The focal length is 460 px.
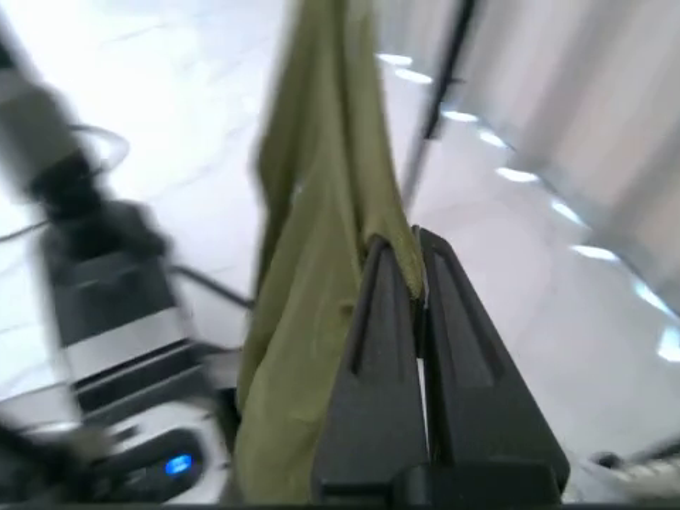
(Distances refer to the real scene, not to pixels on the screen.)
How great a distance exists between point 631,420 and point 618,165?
742mm

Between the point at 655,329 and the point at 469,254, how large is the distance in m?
0.572

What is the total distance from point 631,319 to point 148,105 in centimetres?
171.2

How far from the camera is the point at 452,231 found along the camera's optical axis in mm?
1446

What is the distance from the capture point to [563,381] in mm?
1140

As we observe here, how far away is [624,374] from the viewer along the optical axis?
3.825 ft

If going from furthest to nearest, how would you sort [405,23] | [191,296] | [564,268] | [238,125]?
[405,23] > [238,125] > [564,268] > [191,296]

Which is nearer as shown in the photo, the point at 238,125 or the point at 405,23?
the point at 238,125

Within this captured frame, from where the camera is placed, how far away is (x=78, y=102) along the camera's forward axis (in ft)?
5.279

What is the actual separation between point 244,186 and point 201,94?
0.508 metres

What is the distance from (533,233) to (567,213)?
178mm

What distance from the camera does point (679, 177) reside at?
119.3 centimetres

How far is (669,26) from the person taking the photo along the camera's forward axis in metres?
1.110

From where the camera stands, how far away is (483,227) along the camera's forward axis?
1.477 metres

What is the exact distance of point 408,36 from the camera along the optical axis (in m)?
1.988

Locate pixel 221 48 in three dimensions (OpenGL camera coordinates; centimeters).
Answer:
(-48.6, 85.3, -193.2)

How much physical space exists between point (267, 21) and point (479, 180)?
4.094 feet

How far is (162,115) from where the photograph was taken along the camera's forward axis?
1.612 meters

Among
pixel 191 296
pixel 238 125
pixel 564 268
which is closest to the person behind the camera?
pixel 191 296

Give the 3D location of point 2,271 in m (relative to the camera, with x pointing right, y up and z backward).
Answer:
(-0.792, -0.038, -1.125)

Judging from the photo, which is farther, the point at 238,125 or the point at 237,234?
the point at 238,125

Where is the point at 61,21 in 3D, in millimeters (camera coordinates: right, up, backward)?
(-1133, 953, -1938)

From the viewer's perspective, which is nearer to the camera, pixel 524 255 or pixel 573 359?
pixel 573 359
